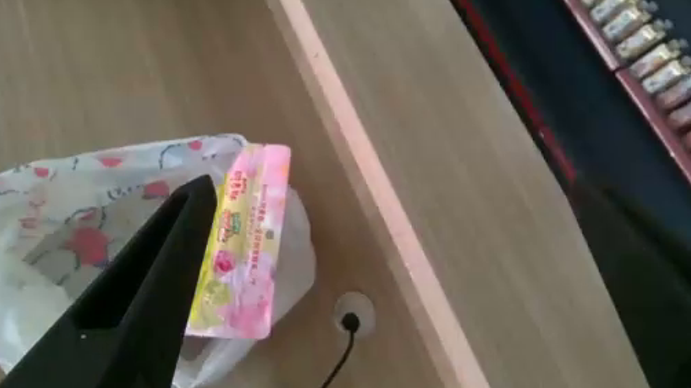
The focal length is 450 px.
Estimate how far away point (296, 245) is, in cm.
47.2
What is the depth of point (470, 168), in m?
0.391
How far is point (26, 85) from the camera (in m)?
0.517
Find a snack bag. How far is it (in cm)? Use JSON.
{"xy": [233, 306], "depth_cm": 34.9}
